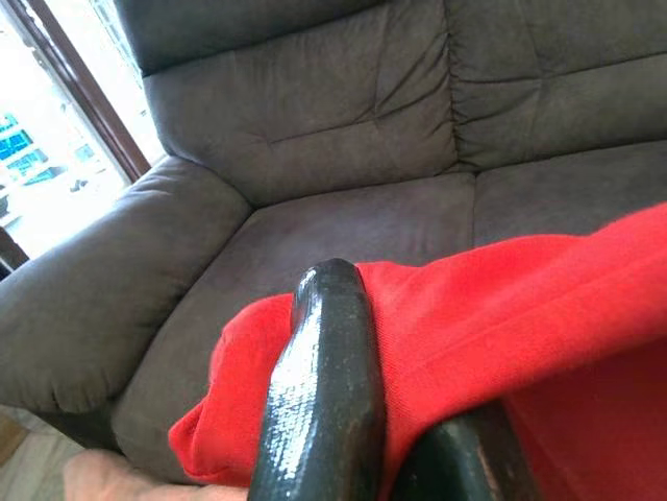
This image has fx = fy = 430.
- Need to know if the spot at pixel x=637, y=82 is further from the camera than the spot at pixel x=406, y=57. Return a boolean.
- false
- closer one? the spot at pixel x=528, y=70 / the spot at pixel x=470, y=268
Use a full sentence.
- Weighing the spot at pixel x=528, y=70 against the spot at pixel x=470, y=268 for camera distance, the nearer is the spot at pixel x=470, y=268.
- Who is nearer to the camera, the spot at pixel x=35, y=373 or the spot at pixel x=236, y=256? Use a full sentence.
- Looking at the spot at pixel x=35, y=373 and the spot at pixel x=236, y=256, what sits nearer the lens is the spot at pixel x=35, y=373.
